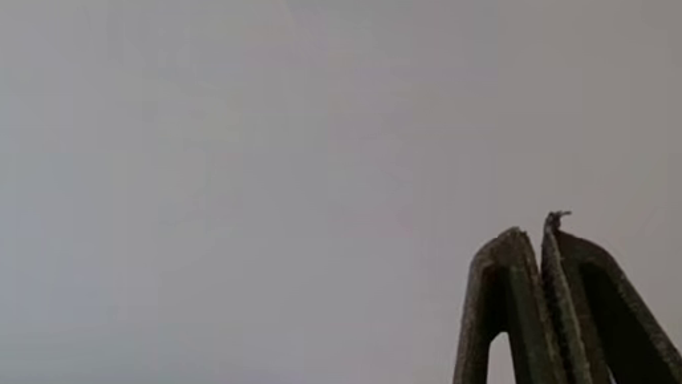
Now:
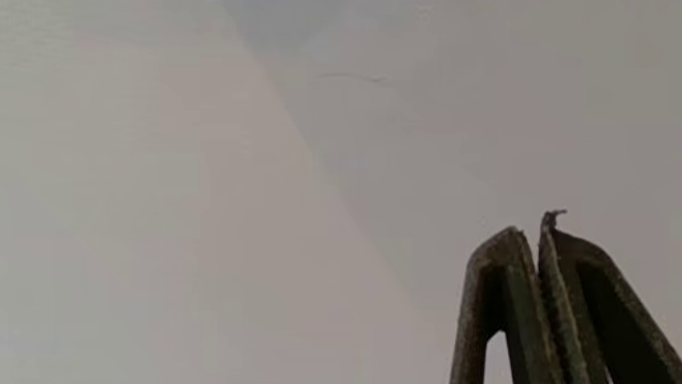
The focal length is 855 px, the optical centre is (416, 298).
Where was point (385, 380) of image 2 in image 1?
[278, 120]
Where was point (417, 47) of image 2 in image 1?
out of view
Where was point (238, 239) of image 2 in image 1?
out of view
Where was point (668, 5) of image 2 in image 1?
out of view
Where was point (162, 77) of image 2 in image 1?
out of view
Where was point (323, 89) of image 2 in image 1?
out of view
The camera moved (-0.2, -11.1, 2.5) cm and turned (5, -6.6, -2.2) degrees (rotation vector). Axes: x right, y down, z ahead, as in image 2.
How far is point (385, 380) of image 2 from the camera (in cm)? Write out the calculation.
Match in image 1: (278, 120)
Lens distortion: small
Corrected for the turn = (278, 120) rotated by (-5, 6.6, 2.2) degrees = (384, 195)
Shift in y = 195 - 380 = -185 px
Pixels from centre = 195 - 298 = -103 px
Depth = (focal length × move down - pixels from centre × move ahead) / shift = (855 × (-11.1) - (-103) × 2.5) / (-185) = (-9490.5 - (-257.5)) / (-185) = -9233 / (-185) = 49.9 cm
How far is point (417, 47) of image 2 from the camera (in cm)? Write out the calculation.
Match in image 1: out of view, so can't triangulate
Estimated depth ≈ 32.9 cm
